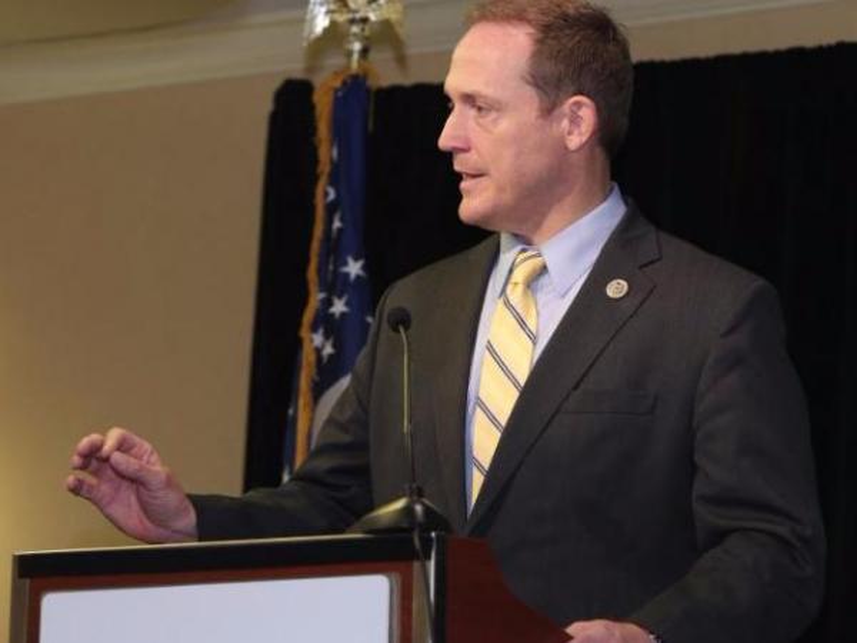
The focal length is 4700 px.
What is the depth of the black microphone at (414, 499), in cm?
385.8
